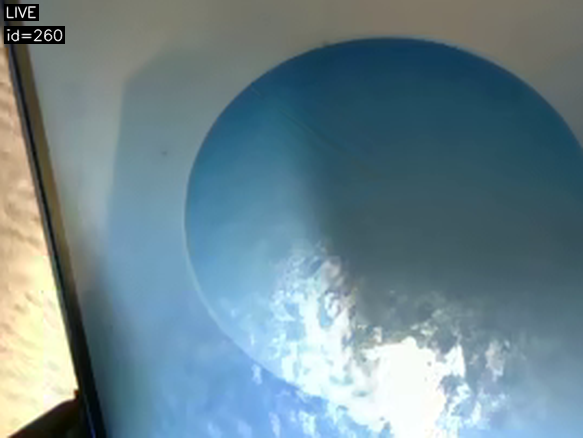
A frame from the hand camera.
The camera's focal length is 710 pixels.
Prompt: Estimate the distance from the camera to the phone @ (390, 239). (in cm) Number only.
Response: 7.6

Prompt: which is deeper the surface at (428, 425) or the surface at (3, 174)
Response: surface at (3, 174)

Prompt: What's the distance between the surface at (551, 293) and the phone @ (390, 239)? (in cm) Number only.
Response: 1.9

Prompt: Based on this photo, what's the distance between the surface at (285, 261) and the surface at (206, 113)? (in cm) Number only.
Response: 1.8

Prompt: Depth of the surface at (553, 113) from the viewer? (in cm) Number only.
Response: 7.0

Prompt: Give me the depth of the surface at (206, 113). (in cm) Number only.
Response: 7.7

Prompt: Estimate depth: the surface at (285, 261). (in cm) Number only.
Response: 7.9

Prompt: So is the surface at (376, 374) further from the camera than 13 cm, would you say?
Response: no

